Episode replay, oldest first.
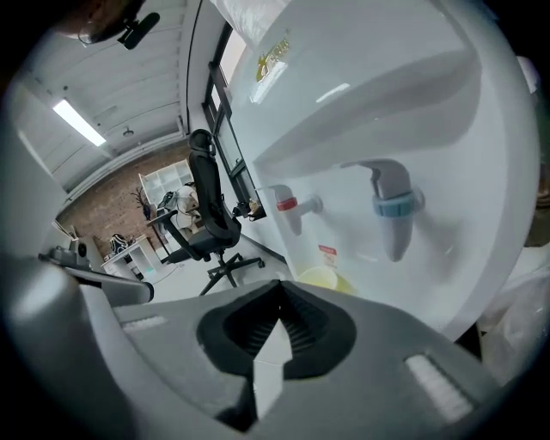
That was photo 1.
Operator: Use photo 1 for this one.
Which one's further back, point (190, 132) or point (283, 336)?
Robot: Point (190, 132).
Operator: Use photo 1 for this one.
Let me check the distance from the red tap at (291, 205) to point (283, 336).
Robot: About 0.749 m.
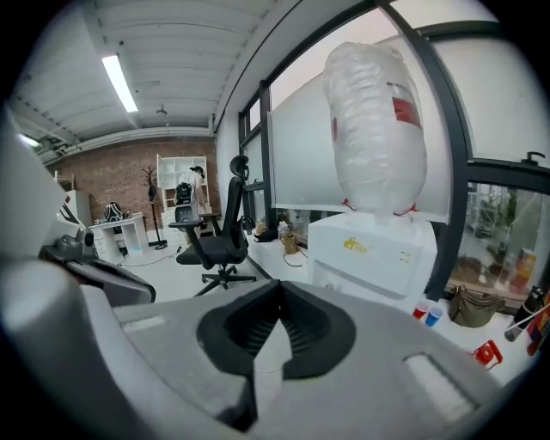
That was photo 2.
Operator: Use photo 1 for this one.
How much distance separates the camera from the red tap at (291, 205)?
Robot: About 0.141 m.
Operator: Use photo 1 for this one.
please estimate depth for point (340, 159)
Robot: About 0.112 m.
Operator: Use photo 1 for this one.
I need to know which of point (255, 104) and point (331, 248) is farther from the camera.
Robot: Point (331, 248).
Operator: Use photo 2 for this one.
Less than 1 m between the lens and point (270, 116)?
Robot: No.
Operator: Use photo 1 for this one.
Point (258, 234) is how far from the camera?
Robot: About 1.385 m.
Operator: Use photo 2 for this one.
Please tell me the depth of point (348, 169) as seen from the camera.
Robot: About 0.286 m.
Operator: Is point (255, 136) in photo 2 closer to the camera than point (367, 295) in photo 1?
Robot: No.
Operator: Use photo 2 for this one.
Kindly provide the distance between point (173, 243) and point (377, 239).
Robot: About 3.081 m.
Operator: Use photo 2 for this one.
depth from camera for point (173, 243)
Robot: About 2.218 m.
